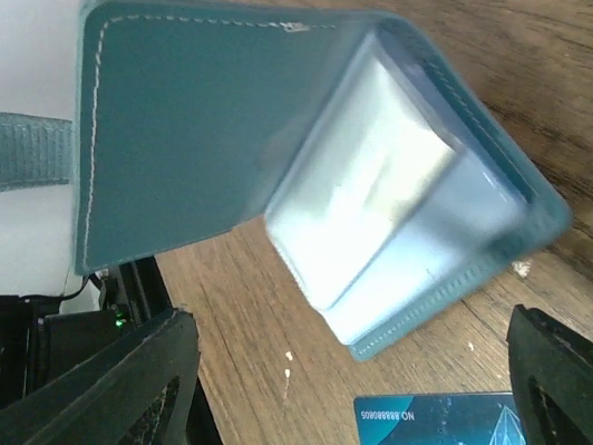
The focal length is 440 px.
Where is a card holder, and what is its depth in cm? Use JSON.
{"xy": [327, 122], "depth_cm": 13.6}
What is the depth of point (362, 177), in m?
0.130
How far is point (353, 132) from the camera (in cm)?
12.8
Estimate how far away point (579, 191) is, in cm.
11.4
